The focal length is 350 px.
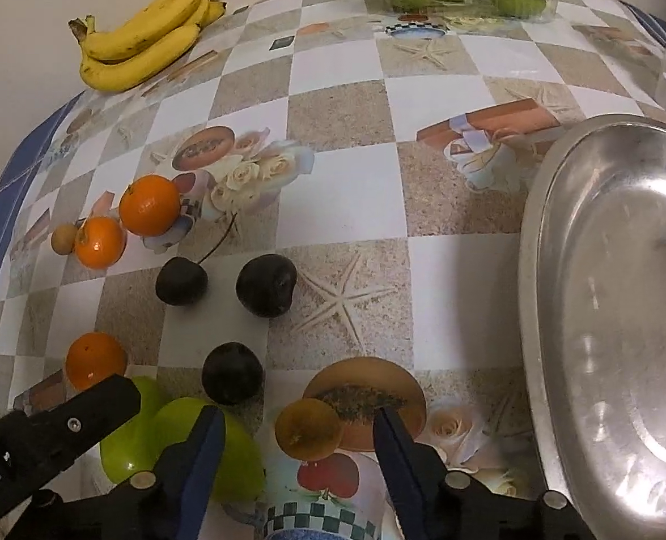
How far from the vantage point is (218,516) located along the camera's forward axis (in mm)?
124

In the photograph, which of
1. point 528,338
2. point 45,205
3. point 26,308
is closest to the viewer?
point 528,338

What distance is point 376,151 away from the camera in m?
0.186

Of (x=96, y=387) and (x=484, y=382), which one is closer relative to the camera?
(x=96, y=387)

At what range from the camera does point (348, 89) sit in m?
0.213

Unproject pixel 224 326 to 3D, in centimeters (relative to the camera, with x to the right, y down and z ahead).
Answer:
(-5.4, 2.8, 16.6)

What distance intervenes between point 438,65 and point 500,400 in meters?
0.211

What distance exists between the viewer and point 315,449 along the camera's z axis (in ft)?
0.376

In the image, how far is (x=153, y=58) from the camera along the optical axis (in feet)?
1.007

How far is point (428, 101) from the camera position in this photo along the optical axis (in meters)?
0.193

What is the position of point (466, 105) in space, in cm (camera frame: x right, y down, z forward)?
(8.2, -10.3, 18.5)

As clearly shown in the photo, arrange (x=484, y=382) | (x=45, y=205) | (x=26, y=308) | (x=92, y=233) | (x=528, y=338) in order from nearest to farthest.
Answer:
(x=528, y=338)
(x=484, y=382)
(x=92, y=233)
(x=26, y=308)
(x=45, y=205)

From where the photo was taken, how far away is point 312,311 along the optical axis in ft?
0.519

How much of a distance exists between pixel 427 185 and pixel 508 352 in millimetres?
89

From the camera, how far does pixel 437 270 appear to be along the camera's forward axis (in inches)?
5.96

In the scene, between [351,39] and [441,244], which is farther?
[351,39]

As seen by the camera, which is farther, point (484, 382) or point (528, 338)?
point (484, 382)

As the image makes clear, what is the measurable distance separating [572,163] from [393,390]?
13.3 centimetres

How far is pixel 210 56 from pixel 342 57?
0.157 metres

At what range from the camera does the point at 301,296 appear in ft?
0.533

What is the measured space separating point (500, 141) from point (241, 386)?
0.184 metres

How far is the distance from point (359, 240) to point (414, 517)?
0.124 meters

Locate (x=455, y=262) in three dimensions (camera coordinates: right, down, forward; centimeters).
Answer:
(5.5, -0.4, 15.1)
